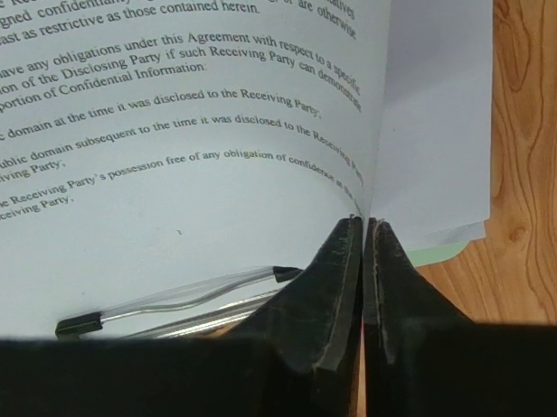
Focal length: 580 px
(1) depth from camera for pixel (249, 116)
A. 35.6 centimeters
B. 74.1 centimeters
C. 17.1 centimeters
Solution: C
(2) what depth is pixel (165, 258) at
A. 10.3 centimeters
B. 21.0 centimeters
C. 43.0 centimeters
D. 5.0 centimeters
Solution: B
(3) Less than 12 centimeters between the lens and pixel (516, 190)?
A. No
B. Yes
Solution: A
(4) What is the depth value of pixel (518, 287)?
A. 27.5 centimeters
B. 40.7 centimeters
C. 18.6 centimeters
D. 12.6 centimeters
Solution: A
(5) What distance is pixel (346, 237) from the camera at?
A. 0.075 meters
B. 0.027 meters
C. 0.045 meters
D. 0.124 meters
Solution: D
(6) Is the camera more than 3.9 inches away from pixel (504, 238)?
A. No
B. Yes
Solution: B
